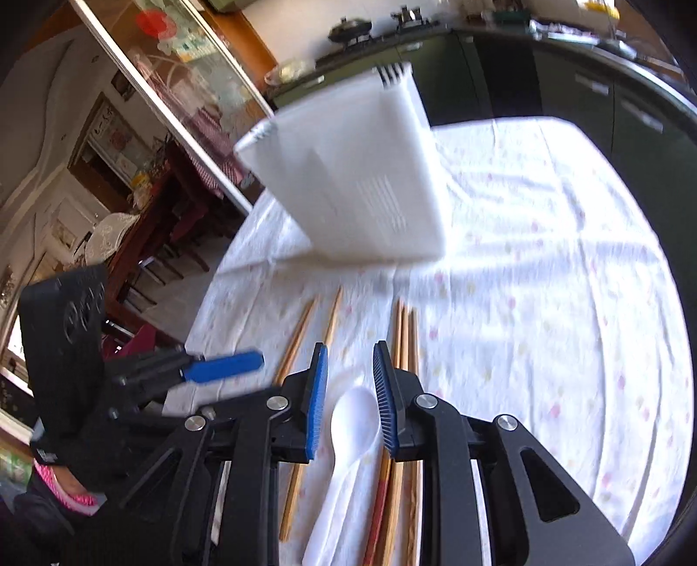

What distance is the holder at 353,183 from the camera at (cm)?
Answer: The camera is 18.1 centimetres from the holder at 353,183.
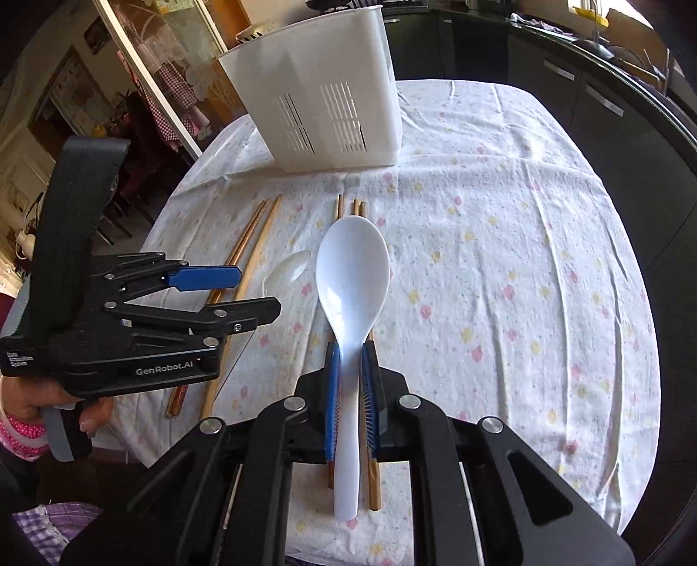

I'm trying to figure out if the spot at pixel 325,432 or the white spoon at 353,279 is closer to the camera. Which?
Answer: It's the spot at pixel 325,432.
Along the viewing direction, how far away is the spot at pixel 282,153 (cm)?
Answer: Close to 25.5 centimetres.
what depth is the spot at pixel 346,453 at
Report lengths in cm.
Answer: Close to 10.7 centimetres.
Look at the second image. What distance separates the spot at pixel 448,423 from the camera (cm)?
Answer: Maybe 6.7 centimetres.
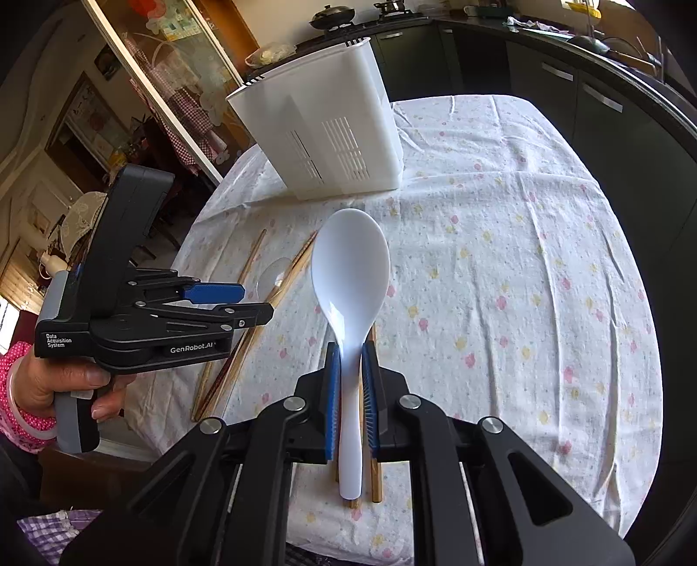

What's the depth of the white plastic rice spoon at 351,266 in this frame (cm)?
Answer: 14.7 centimetres or so.
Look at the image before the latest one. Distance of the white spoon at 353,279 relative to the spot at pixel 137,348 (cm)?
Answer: My estimate is 11.1 centimetres.
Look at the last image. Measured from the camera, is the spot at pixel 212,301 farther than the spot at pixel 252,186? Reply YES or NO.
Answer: NO
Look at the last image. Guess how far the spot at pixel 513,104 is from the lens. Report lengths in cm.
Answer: It's 30.0 centimetres away.
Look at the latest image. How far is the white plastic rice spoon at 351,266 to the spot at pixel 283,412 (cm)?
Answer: Just about 9.0 centimetres.
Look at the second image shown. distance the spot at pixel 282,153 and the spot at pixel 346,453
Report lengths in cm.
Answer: About 27.4 centimetres, straight-line.
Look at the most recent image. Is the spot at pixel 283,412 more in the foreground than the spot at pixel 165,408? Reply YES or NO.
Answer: YES
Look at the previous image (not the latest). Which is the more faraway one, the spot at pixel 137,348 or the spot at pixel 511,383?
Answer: The spot at pixel 511,383, I'd say.
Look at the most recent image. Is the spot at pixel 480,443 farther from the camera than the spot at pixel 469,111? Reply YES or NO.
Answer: NO
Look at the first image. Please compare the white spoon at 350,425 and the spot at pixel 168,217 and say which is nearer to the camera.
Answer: That's the white spoon at 350,425.
